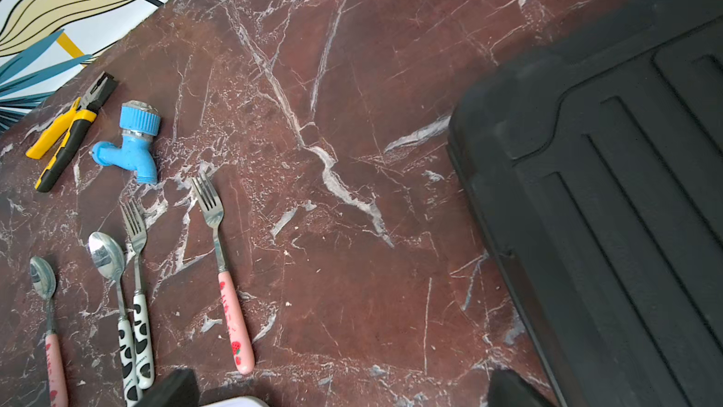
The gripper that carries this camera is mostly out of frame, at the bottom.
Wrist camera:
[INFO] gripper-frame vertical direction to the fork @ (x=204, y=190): down
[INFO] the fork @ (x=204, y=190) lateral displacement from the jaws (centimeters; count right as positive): -14.3
